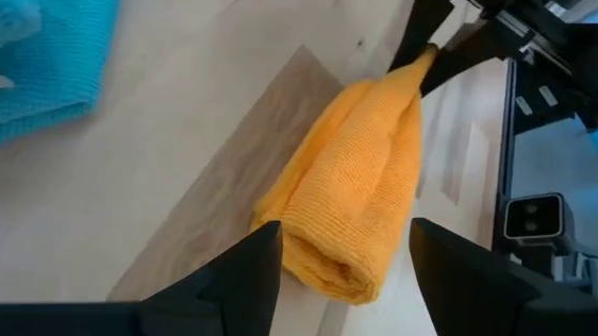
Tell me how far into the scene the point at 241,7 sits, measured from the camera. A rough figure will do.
roughly 0.20 metres
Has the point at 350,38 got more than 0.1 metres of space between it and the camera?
yes
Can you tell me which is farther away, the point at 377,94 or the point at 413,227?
the point at 377,94
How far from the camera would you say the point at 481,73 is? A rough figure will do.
roughly 0.39 metres
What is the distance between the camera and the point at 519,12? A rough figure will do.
roughly 0.18 metres
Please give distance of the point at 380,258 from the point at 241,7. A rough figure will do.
roughly 0.16 metres
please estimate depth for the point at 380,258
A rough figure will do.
roughly 0.15 metres
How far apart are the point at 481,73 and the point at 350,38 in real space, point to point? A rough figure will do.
roughly 0.22 metres
